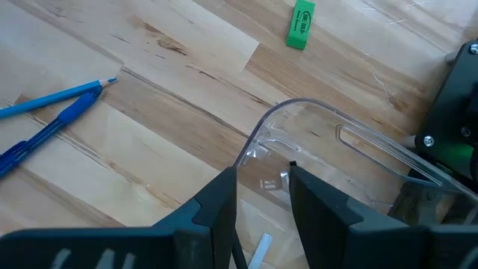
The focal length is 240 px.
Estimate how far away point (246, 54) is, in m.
0.247
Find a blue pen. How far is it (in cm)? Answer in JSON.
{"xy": [13, 156], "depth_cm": 21.5}
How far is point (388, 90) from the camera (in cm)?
25.8
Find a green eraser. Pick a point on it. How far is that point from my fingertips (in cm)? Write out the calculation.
Where the fingertips would meet: at (267, 177), depth ≈ 10.9 cm
Green eraser: at (301, 22), depth ≈ 24.6 cm
Ahead = object depth - fingertip depth = 24.6 - 10.9 = 13.7 cm
Right of the fingertips ≈ 4.8 cm
Down from the fingertips ≈ -13.3 cm
Distance = sqrt(ahead^2 + right^2 + down^2) = sqrt(13.7^2 + 4.8^2 + (-13.3)^2) = 19.7 cm
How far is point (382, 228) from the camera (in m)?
0.057
